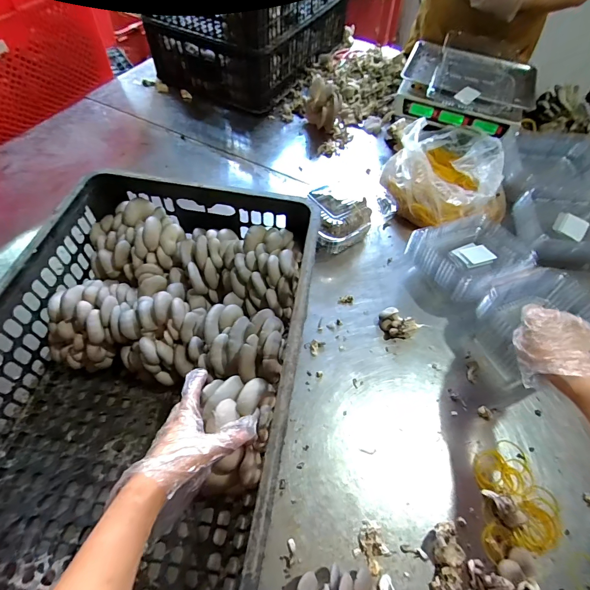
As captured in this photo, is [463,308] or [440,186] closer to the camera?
[463,308]

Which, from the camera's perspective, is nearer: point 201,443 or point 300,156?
point 201,443

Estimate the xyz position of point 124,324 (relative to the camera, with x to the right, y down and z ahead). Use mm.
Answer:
(-246, 43, 506)

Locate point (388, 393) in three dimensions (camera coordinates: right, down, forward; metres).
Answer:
(0.152, 0.160, 0.570)

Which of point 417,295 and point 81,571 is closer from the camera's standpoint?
point 81,571

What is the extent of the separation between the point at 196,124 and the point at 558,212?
0.881 metres

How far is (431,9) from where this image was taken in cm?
105.1

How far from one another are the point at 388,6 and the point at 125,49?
1601mm

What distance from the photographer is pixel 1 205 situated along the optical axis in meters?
0.736

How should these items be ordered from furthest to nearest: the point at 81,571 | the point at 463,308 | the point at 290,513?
the point at 463,308 → the point at 290,513 → the point at 81,571

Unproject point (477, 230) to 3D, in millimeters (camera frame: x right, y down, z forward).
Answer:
(368, -129, 709)

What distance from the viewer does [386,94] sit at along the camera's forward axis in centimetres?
100.8

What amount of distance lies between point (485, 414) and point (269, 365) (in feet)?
1.140

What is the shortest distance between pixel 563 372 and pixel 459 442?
20.9 centimetres

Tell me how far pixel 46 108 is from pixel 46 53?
13.2cm

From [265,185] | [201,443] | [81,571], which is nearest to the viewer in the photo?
[81,571]

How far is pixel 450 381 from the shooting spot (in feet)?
1.910

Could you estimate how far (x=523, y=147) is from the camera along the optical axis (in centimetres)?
85.7

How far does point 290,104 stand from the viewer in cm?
98.4

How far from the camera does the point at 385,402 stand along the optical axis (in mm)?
561

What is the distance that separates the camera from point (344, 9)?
1.139 m

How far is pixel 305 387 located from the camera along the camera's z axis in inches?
22.22

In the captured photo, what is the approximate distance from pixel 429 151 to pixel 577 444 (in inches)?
26.47
